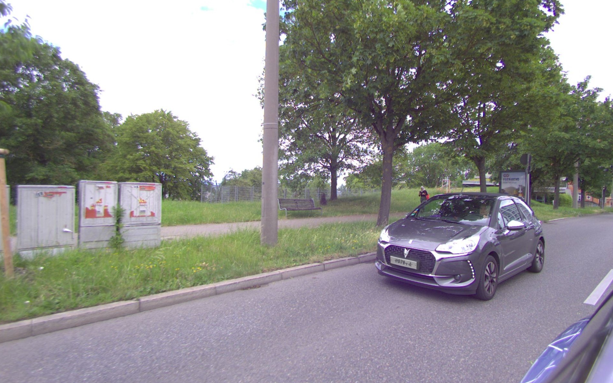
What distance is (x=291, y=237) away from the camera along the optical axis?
26.3 feet

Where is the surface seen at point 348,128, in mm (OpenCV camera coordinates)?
(2484, -3552, 18701)

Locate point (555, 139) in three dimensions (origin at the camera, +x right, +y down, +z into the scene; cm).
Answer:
(1902, -385, 2457)

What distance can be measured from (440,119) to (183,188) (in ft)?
125

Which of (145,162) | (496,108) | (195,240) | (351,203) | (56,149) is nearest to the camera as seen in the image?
(195,240)

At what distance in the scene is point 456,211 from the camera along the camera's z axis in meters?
6.85

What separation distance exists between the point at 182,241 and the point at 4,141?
22059 mm

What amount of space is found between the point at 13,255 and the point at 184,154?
4044 centimetres

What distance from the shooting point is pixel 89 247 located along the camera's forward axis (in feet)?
19.1

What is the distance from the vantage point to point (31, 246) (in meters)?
5.40

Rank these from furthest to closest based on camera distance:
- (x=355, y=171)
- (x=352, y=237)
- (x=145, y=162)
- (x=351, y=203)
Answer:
(x=145, y=162) → (x=355, y=171) → (x=351, y=203) → (x=352, y=237)

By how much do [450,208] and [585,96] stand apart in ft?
79.6

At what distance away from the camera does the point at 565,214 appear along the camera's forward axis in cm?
2099

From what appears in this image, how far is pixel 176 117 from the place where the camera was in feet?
158

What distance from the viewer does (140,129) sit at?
39.4m

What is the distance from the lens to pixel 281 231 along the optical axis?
27.8 ft

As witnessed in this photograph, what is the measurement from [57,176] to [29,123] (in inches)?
155

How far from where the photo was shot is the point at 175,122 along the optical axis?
1717 inches

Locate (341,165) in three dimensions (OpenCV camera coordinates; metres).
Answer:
(2.27, -1.65, 21.00)

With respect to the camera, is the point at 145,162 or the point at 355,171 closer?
the point at 355,171

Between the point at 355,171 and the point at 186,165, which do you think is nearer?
the point at 355,171

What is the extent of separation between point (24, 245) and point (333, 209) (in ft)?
43.9

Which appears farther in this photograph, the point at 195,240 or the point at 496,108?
the point at 496,108
